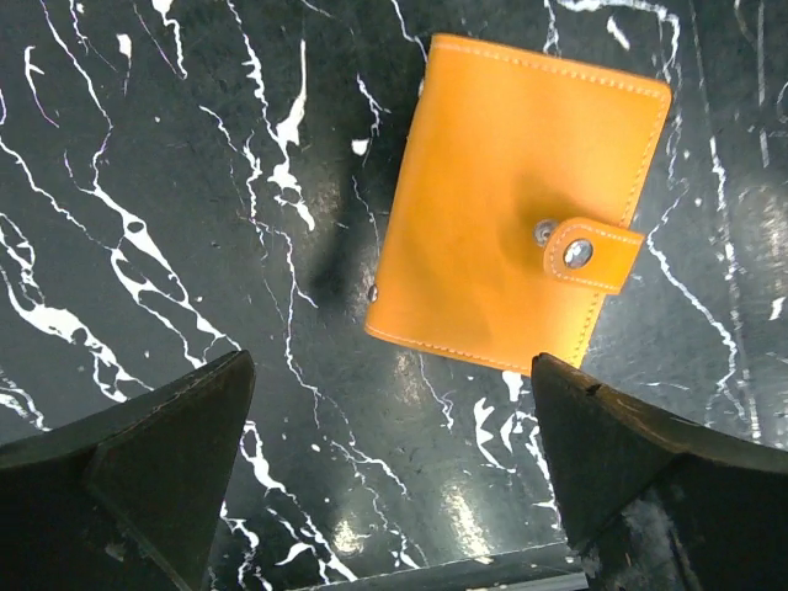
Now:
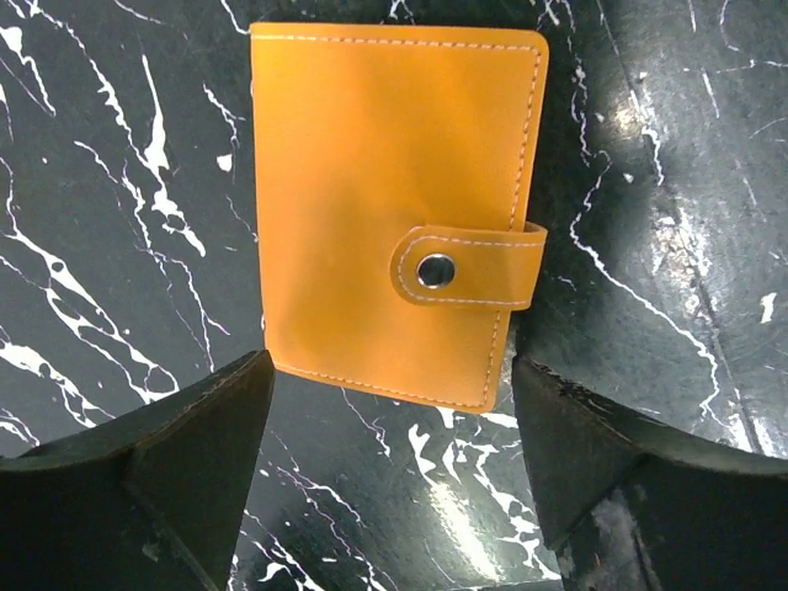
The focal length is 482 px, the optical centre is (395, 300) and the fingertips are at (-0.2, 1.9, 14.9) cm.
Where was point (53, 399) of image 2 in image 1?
[80, 369]
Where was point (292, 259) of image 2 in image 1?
[427, 237]
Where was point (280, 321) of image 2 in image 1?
[393, 294]
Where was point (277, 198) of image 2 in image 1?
[426, 183]
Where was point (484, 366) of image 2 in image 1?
[576, 341]
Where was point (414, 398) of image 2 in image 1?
[509, 367]
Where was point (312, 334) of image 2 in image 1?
[424, 306]
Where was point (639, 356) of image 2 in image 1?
[680, 341]
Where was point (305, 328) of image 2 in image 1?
[419, 300]
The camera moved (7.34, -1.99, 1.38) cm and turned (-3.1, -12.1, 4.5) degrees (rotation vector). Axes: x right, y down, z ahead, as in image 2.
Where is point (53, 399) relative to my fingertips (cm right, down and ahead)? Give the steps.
In image 1: (80, 369)
Lens distortion: small
With the camera's turn undone = (80, 369) rotated by (3.1, 12.1, -4.5) degrees = (215, 355)
Shift in x = 215 - 53 = 162 px
Pixels from centre = 215 - 395 = -180 px
Depth = (focal length · move right - pixels from centre · move ahead) / shift = (482 · 7.34 - (-180) · 1.38) / 162 = (3537.88 - (-248.4)) / 162 = 3786.28 / 162 = 23.4 cm
Right of the camera ≈ -16.9 cm
Down from the camera ≈ 4.9 cm
From the fingertips = (right, down, depth) - fingertips = (-16.9, 4.9, 23.4) - (-0.2, 1.9, 14.9) = (-16.7, 3.0, 8.5) cm
Would closing now pinch that exact spot? no
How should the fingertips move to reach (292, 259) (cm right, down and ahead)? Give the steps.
In image 1: (427, 237)
Lens distortion: small
With the camera's turn undone = (427, 237) rotated by (3.1, 12.1, -4.5) degrees = (527, 201)
Shift in x = 527 - 292 = 235 px
Pixels from centre = 527 - 395 = 132 px
Depth = (focal length · move right - pixels from centre · move ahead) / shift = (482 · 7.34 - 132 · 1.38) / 235 = (3537.88 - 182.16) / 235 = 3355.72 / 235 = 14.3 cm
Right of the camera = (x - centre x) · depth / focal length = (292 - 395) · 14.3 / 482 = -3.1 cm
Down from the camera = (y - centre y) · depth / focal length = (259 - 300) · 14.3 / 482 = -1.2 cm
From the fingertips = (right, down, depth) - fingertips = (-3.1, -1.2, 14.3) - (-0.2, 1.9, 14.9) = (-2.9, -3.1, -0.6) cm
Would closing now pinch that exact spot? no
